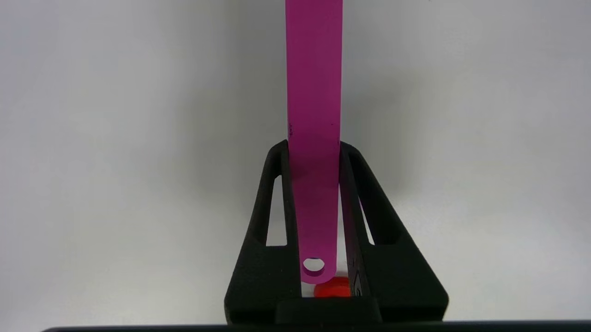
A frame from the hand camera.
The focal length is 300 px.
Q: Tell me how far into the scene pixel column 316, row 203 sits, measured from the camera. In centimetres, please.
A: Its depth is about 12.1 centimetres.
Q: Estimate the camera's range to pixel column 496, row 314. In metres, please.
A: Its depth is about 0.164 metres.
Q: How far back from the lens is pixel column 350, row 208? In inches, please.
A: That's 3.6 inches.
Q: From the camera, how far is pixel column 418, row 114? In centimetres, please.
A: 13.6 centimetres, roughly.
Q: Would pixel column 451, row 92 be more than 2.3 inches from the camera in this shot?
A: Yes.
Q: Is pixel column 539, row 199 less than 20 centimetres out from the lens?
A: Yes.
